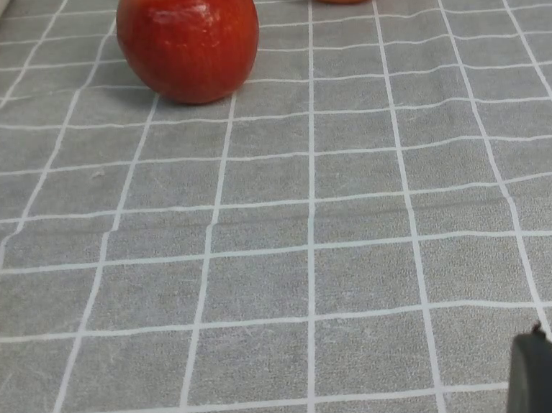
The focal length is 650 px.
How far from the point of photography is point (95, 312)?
29.3 cm

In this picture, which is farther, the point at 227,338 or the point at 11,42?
the point at 11,42

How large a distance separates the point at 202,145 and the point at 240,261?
98mm

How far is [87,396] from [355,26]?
1.034ft

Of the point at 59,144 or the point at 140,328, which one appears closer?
the point at 140,328

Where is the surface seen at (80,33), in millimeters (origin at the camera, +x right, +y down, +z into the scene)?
(-140, -126, 501)

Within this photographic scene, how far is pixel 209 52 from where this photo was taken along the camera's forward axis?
372 millimetres

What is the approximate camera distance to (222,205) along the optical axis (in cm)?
33.6

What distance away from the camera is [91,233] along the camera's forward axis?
33.1cm

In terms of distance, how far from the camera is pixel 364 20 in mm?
472

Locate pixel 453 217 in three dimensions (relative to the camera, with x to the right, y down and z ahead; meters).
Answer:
(0.085, 0.005, 0.306)

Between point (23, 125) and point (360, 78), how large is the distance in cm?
20.5

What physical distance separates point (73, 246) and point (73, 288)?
2.8 cm

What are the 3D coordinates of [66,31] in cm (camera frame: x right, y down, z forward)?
(-15.2, -12.8, 50.5)

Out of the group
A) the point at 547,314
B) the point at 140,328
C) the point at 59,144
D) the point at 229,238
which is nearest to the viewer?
the point at 547,314

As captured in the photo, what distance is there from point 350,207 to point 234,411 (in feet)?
0.392

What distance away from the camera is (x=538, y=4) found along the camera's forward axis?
46.1cm

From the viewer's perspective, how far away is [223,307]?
0.285 meters

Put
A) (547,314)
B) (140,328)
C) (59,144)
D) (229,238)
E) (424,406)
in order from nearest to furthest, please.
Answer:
1. (424,406)
2. (547,314)
3. (140,328)
4. (229,238)
5. (59,144)

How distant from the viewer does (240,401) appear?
0.818 feet

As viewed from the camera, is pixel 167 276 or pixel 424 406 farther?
pixel 167 276

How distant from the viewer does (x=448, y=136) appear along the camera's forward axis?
0.356 m

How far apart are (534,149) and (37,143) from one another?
28.0 cm
